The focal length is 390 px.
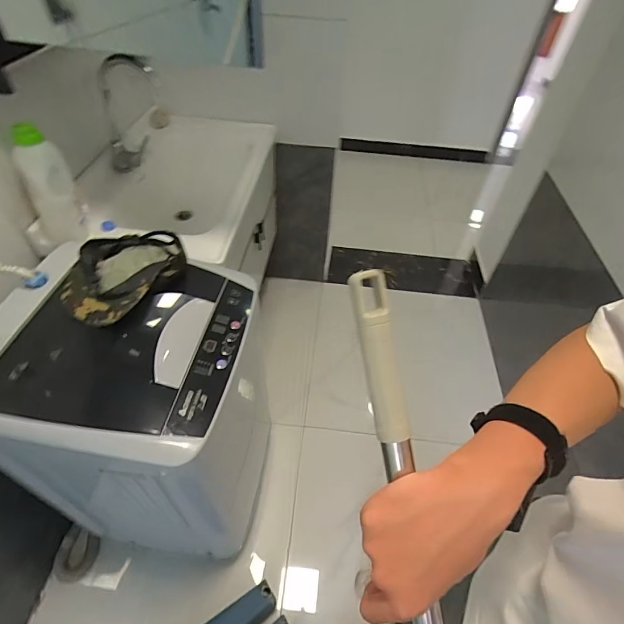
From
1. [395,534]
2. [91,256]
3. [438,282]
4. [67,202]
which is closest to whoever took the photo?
[395,534]

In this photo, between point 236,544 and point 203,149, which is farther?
point 203,149

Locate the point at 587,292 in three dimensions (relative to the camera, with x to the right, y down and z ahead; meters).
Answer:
(1.209, -0.086, 1.714)

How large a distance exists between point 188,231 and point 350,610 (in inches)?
53.01

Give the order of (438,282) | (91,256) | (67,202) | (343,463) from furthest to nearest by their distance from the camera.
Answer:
(438,282)
(343,463)
(67,202)
(91,256)

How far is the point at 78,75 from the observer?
3.140 feet

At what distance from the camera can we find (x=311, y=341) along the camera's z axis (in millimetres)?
2217

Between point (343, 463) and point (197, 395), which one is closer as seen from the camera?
point (197, 395)

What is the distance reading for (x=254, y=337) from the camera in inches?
83.86

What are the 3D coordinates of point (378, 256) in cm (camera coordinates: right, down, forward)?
(34.6, -29.0, 202.4)

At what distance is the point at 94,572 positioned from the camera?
3.604ft

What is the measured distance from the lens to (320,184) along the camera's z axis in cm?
158.1

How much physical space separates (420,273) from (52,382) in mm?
1674

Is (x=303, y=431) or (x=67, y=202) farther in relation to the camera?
(x=303, y=431)

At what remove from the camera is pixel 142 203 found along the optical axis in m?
1.391

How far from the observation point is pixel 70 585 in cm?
106.8

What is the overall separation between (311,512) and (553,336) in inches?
55.80

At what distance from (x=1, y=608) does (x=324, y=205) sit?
161.7 cm

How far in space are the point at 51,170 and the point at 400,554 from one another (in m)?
0.992

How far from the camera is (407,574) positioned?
0.280 m

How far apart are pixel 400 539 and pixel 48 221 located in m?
0.965

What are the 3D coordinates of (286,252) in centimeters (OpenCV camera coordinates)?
(-12.0, -28.4, 185.4)

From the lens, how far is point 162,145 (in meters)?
1.476
